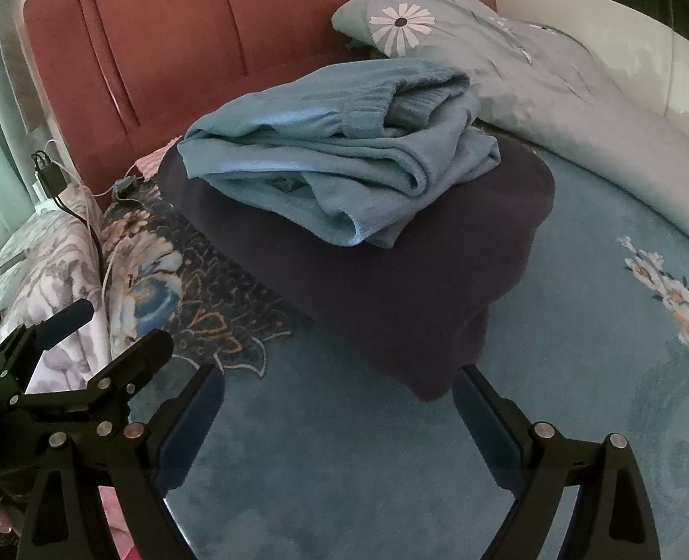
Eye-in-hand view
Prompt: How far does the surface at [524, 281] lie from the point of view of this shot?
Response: It's roughly 23.9 centimetres from the lens.

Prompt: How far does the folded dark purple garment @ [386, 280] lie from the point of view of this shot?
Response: It's roughly 15.2 centimetres from the lens.

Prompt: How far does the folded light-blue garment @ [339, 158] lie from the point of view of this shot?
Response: It's roughly 14.6 centimetres from the lens.

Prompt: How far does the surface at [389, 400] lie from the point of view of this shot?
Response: It's roughly 18.8 centimetres from the lens.

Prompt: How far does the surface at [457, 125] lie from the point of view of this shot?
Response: It's roughly 15.2 centimetres from the lens.

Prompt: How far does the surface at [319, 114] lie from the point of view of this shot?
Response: It's roughly 15.1 centimetres from the lens.

